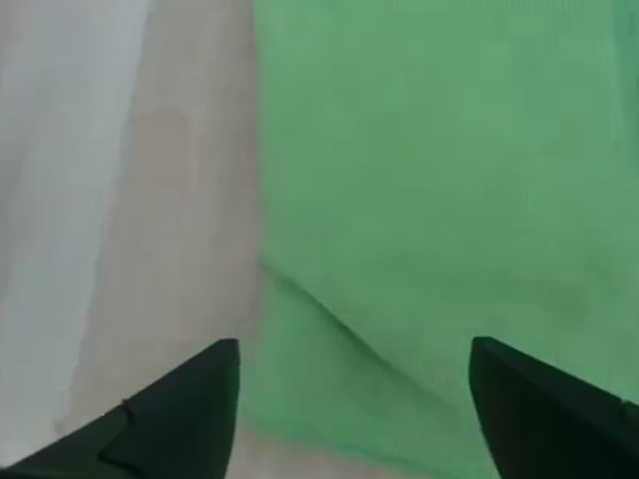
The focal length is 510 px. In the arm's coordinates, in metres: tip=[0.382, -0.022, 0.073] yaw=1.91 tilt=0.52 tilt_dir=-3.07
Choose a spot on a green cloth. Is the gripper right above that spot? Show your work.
Green cloth: at (536, 150)
Spot straight below the gripper: (307, 359)
Gap right in the picture ≈ 0.093 m
Gap up in the picture ≈ 0.082 m
Picture right, in the arm's axes = (cos(yaw), sin(yaw)) = (cos(1.91), sin(1.91)) = (-0.333, 0.943)
Picture up, in the arm's axes = (-sin(yaw), cos(yaw)) = (-0.943, -0.333)
Move = gap right × picture right + gap up × picture up = 0.093 × (-0.333, 0.943) + 0.082 × (-0.943, -0.333) = (-0.108, 0.060) m
New position = tip + move = (0.382, -0.022) + (-0.108, 0.060) = (0.274, 0.038) m
Length of the move = √((-0.108)² + 0.060²) = 0.124 m
Lined up (within 0.02 m)? 0.124 ≥ 0.02, so no
